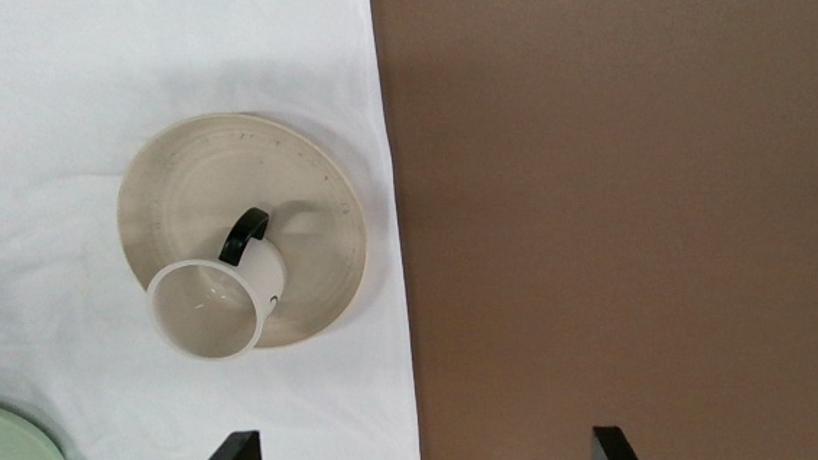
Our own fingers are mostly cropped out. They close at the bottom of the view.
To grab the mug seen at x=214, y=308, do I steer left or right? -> left
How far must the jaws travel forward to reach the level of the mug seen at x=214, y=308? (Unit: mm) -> 379
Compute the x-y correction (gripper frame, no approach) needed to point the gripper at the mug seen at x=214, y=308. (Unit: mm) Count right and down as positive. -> [-230, 56]
